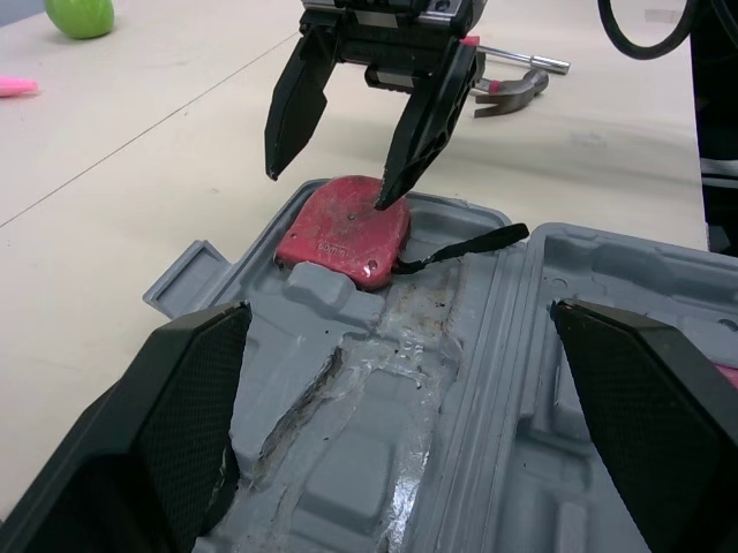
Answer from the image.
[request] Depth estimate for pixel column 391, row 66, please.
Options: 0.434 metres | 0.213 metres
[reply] 0.213 metres
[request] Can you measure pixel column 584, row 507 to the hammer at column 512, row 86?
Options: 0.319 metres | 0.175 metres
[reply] 0.319 metres
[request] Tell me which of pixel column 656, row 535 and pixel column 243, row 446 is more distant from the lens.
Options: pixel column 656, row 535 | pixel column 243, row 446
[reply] pixel column 243, row 446
